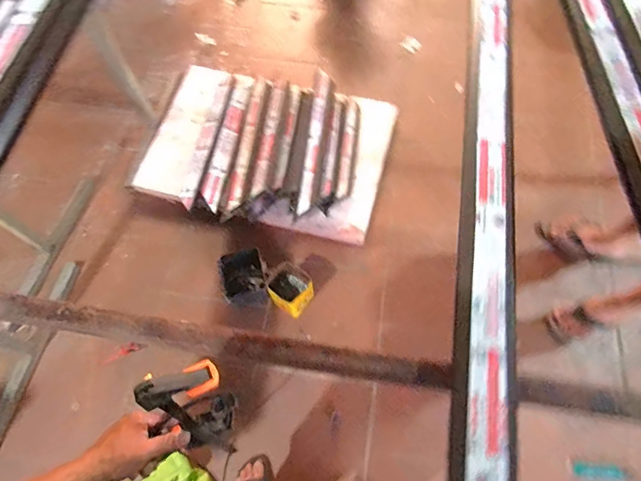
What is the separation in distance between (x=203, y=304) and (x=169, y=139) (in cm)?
70.9

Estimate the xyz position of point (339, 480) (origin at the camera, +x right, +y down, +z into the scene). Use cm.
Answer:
(5.6, 71.4, 122.8)

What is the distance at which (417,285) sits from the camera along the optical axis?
1500mm

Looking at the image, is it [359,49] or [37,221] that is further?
[359,49]

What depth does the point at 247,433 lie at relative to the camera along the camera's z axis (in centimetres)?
128.8

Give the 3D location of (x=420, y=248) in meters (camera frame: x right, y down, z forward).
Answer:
(0.380, 0.031, 1.576)

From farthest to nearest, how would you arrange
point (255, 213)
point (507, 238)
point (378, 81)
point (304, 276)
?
1. point (378, 81)
2. point (255, 213)
3. point (304, 276)
4. point (507, 238)

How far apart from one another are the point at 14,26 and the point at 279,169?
90.0 centimetres

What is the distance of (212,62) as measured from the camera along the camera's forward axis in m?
1.996

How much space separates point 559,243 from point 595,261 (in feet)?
0.419

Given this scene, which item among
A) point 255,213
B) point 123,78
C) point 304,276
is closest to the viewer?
point 304,276

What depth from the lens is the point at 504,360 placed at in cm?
52.8

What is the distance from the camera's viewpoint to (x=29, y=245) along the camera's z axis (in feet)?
5.085

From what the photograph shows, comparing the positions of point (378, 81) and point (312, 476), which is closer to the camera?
point (312, 476)

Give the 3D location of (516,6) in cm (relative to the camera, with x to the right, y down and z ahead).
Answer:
(89.3, -106.8, 190.1)

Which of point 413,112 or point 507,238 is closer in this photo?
point 507,238

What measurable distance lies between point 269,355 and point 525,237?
4.401 feet

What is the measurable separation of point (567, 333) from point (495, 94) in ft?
3.380

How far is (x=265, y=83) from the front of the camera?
68.47 inches

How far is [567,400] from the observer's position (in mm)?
582

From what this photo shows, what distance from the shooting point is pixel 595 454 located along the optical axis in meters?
1.279

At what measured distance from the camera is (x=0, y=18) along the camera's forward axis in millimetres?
781

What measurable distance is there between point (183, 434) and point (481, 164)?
0.594 metres
